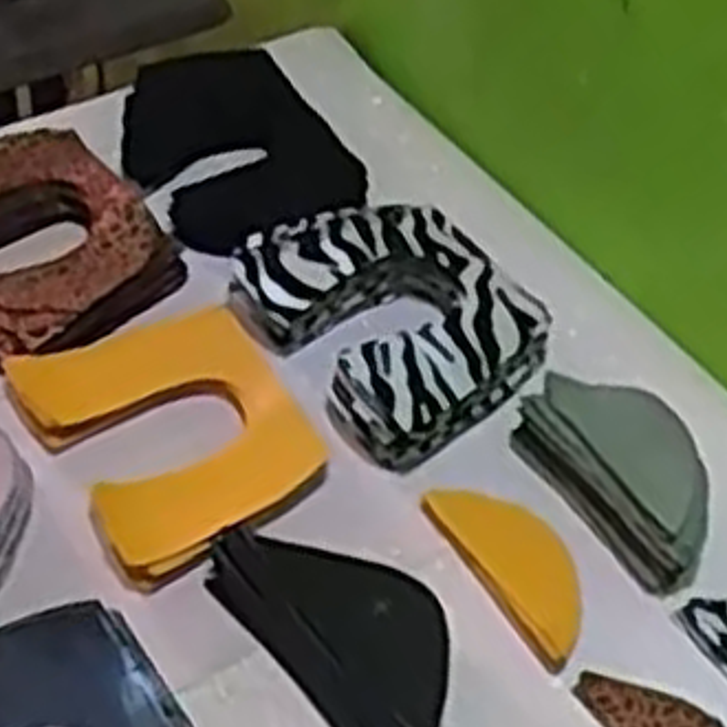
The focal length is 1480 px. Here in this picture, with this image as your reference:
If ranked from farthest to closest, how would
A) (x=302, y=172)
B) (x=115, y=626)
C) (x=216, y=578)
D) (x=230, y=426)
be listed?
(x=302, y=172) → (x=230, y=426) → (x=216, y=578) → (x=115, y=626)

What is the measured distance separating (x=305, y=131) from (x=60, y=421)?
0.935 ft

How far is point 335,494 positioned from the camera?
2.601 ft

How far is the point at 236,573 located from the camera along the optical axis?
0.718 m

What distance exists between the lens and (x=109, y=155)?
95.3cm

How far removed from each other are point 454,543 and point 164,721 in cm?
18.5

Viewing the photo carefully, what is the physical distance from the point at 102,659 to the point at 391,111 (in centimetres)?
52.0

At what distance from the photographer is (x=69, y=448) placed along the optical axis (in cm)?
80.3

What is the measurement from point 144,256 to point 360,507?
7.97 inches

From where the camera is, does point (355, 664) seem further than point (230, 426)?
No

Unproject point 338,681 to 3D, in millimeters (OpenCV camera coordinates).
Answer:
(-12, 146, 679)

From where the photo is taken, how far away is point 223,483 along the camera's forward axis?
29.58 inches

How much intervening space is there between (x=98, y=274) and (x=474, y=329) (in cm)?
22.2

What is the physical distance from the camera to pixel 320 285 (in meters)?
0.832

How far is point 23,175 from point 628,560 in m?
0.428

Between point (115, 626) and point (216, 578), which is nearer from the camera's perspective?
point (115, 626)

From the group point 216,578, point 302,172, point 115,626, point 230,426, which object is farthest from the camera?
point 302,172

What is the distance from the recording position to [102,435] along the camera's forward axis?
2.639 feet

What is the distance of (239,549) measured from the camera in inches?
28.15

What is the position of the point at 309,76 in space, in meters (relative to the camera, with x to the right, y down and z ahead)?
(-0.037, -0.196, 1.003)

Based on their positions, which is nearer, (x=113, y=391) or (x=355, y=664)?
(x=355, y=664)

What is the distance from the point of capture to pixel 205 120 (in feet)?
3.162

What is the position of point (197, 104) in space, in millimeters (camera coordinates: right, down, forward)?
(-110, -171, 967)
